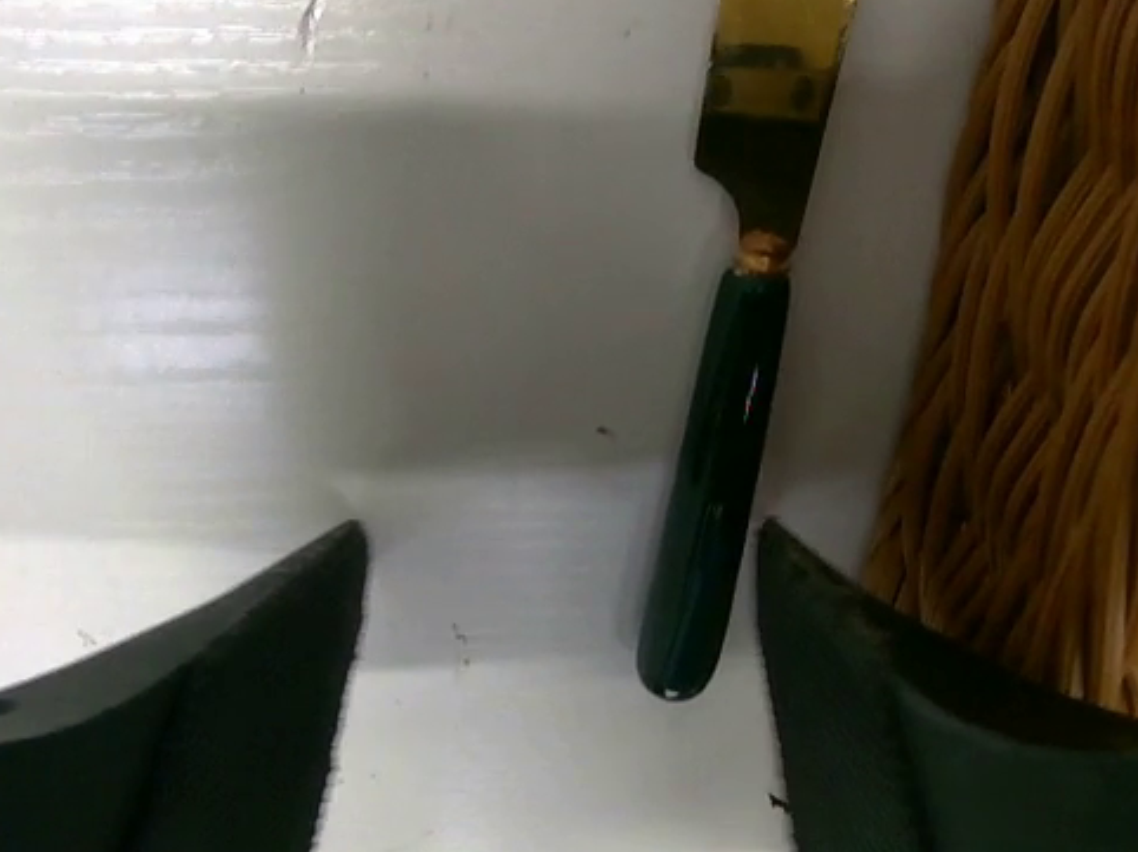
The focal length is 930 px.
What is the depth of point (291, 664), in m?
0.113
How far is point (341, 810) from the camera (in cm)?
18.5
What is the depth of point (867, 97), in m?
0.116
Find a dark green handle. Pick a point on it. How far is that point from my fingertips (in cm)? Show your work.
Where the fingertips would meet: at (554, 536), depth ≈ 14.9 cm
Dark green handle: at (704, 529), depth ≈ 14.3 cm
Forward = object depth - fingertip depth = 14.3 - 14.9 = -0.6 cm
Right of the fingertips ≈ 2.3 cm
Down from the fingertips ≈ -0.2 cm
Straight-line distance = √(forward² + right² + down²) = √((-0.6)² + 2.3² + (-0.2)²) = 2.4 cm
